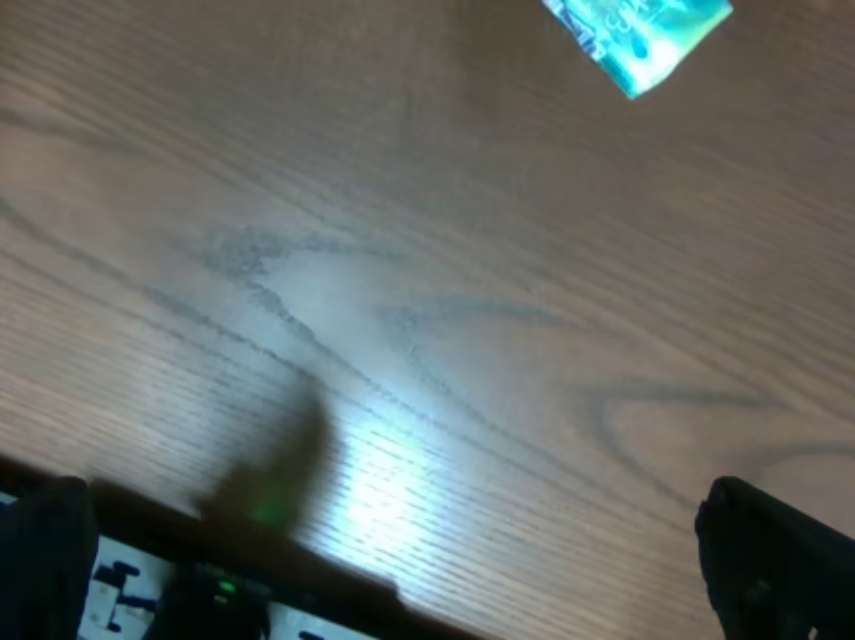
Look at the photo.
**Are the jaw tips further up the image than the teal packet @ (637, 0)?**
no

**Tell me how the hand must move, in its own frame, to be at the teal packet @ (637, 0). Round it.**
right 11 centimeters, then up 7 centimeters, then forward 23 centimeters

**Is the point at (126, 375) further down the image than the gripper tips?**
no

